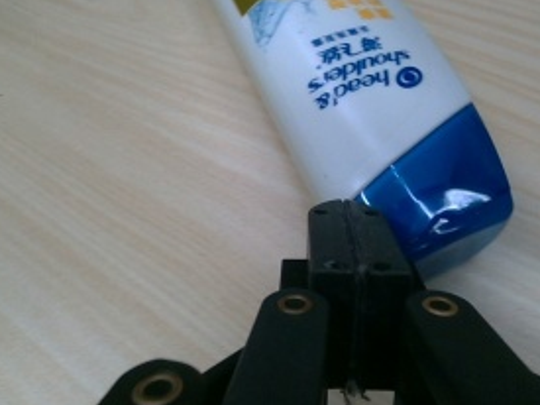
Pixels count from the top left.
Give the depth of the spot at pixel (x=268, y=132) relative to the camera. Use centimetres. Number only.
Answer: 16.0
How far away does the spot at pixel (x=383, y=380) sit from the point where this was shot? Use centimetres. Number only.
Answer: 7.6
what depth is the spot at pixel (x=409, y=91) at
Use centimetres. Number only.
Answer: 11.8
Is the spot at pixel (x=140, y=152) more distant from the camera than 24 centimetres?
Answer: No
